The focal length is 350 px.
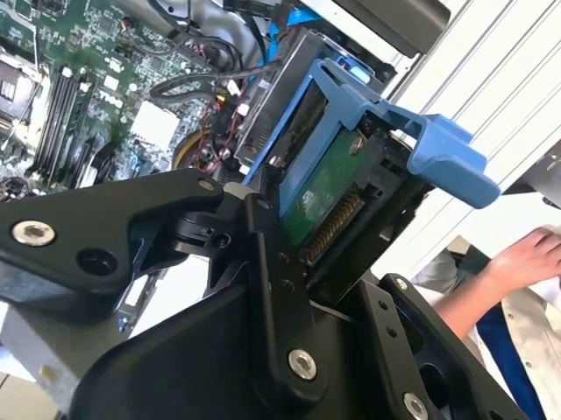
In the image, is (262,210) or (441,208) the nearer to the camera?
(262,210)

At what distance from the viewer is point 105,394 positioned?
0.052 m

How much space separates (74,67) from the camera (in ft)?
1.237

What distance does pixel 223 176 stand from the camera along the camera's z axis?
37.8 cm

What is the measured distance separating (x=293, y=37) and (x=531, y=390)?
737 millimetres

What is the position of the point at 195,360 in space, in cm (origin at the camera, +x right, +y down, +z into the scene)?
(-1.6, 2.8, 6.4)

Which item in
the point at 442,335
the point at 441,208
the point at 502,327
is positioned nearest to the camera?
the point at 442,335

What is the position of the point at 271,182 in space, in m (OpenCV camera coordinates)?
(-0.003, -0.011, 0.143)

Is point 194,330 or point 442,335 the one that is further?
point 442,335

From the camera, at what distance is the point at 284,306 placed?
0.253 feet

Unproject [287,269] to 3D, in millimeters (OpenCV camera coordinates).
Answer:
(2, 16, 90)

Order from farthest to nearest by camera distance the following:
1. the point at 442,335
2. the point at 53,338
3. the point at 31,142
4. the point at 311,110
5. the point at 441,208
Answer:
the point at 441,208 > the point at 31,142 > the point at 311,110 > the point at 442,335 > the point at 53,338

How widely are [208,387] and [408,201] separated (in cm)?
6.5

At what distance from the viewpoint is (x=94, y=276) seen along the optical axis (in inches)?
2.51

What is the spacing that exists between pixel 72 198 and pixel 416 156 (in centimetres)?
7.9

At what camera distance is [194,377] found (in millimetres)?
61

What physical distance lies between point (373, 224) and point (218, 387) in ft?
0.188

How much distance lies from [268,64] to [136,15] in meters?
0.189

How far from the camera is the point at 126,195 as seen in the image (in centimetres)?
8.6

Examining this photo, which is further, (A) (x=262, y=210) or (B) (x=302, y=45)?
(B) (x=302, y=45)

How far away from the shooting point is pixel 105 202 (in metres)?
0.081

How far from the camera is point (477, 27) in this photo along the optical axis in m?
0.370

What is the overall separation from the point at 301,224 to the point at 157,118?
0.341 m
